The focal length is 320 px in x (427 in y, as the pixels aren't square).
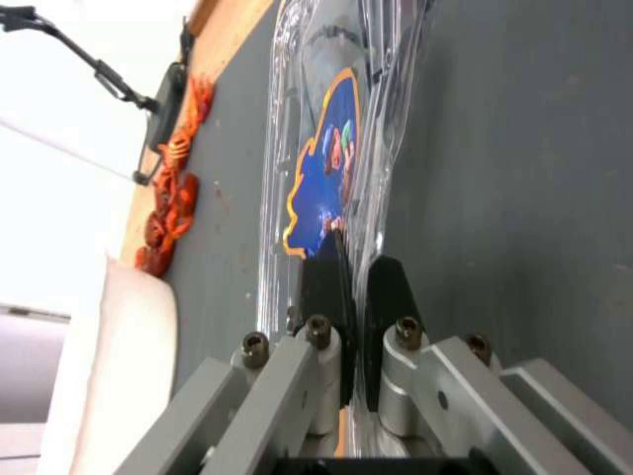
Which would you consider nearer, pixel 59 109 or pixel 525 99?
pixel 525 99

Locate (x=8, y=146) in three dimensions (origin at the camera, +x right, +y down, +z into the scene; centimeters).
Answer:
(-92.0, -21.3, 93.2)

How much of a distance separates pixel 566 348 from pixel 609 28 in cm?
9.5

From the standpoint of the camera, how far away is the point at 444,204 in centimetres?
16.0

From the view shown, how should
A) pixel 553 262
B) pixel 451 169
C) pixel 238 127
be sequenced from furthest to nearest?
pixel 238 127 → pixel 451 169 → pixel 553 262

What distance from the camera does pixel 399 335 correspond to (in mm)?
92

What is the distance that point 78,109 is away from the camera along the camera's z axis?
3.007ft

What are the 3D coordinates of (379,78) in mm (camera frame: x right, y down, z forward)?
(24, -48, 125)

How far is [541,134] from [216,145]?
0.375m

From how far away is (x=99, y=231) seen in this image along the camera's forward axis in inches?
42.13

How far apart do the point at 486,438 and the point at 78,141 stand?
4.249ft

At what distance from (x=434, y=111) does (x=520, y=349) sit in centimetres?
10.2

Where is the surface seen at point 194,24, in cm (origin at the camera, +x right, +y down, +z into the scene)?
(-25.6, -33.5, 64.7)

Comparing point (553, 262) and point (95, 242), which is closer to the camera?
point (553, 262)

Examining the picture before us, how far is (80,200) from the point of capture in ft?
3.436

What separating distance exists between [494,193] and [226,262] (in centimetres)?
25.5

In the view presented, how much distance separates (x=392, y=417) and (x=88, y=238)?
4.041 ft

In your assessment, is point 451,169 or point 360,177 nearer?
point 360,177

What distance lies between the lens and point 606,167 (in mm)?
115

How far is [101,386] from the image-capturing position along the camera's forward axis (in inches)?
11.84

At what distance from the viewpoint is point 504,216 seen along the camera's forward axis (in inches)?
5.42

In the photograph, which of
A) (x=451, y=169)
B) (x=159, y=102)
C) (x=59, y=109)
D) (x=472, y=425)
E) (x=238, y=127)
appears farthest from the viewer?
(x=59, y=109)

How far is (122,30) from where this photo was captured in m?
0.721
